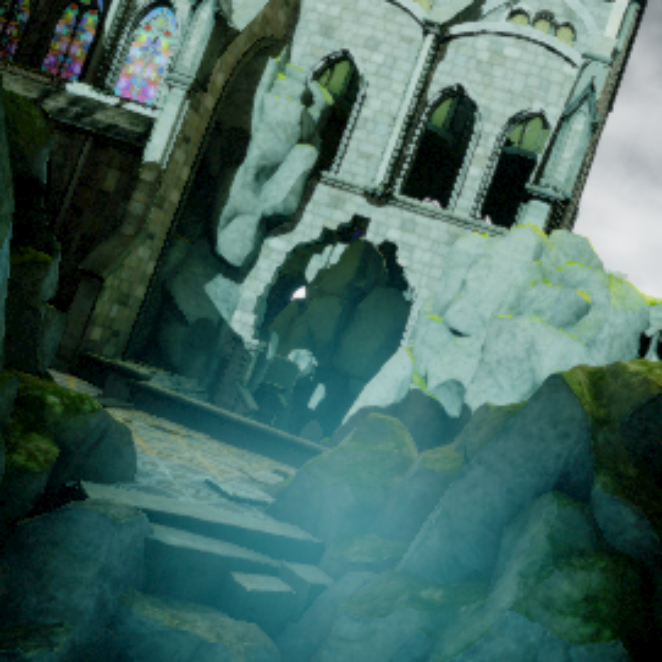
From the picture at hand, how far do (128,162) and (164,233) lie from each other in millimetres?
2440

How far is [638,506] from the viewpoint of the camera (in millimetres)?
9172

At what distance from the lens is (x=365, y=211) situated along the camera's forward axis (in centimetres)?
2814

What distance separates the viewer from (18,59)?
32384 mm

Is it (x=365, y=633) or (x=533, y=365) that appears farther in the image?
(x=533, y=365)

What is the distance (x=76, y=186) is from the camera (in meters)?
26.5

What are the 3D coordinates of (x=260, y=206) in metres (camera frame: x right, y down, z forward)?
(-2.28, -4.34, 28.32)

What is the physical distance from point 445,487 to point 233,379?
17599 mm

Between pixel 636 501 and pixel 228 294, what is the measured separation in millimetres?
21035

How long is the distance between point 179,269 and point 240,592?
18.3 metres

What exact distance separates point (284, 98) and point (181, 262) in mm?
6706

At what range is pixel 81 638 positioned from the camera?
9382mm

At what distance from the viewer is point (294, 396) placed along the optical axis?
43089mm

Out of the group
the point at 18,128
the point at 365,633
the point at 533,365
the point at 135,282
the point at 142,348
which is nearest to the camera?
the point at 365,633

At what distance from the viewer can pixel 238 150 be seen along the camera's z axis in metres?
28.3

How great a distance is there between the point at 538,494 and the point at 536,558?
1.31 metres

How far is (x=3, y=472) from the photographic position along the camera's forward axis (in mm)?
9382

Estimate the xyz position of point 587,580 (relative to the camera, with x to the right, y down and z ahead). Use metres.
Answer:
(2.94, 2.84, 8.48)

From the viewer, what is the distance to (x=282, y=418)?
39936 mm

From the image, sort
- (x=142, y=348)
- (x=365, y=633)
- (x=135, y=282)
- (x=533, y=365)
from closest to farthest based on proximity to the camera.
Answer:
(x=365, y=633) < (x=533, y=365) < (x=135, y=282) < (x=142, y=348)

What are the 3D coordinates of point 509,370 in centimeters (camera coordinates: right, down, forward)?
(451, 99, 1898)

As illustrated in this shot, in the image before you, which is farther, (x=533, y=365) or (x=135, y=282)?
(x=135, y=282)
